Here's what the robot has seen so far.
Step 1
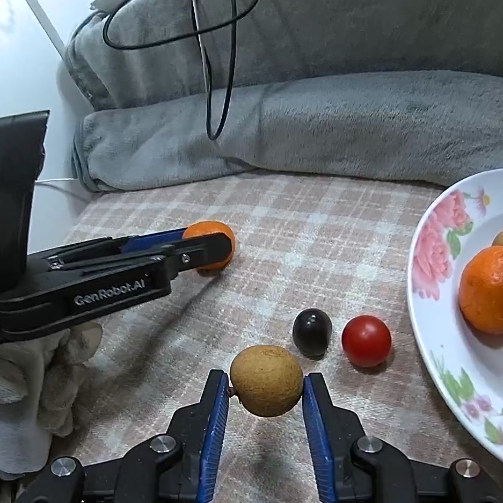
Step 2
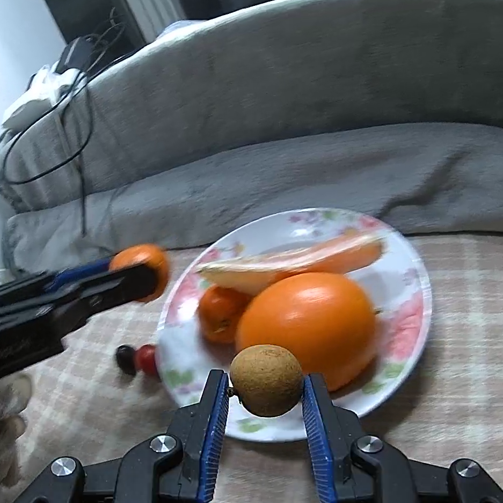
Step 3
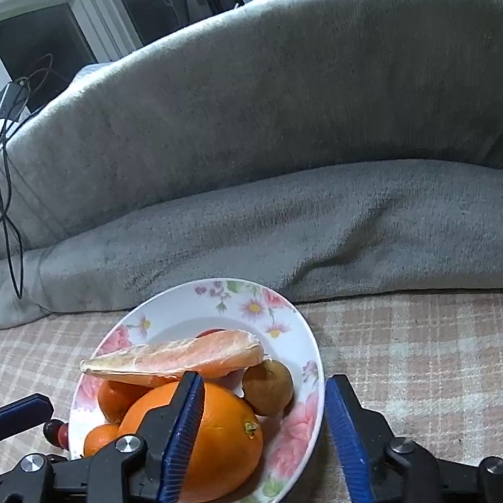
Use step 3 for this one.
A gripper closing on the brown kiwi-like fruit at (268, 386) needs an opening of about 2.6 centimeters.
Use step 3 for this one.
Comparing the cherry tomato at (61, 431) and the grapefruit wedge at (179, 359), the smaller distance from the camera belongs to the grapefruit wedge.
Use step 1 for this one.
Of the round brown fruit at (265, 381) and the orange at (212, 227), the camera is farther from the orange.
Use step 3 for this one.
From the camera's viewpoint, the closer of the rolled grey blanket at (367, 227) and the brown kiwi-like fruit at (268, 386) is the brown kiwi-like fruit.
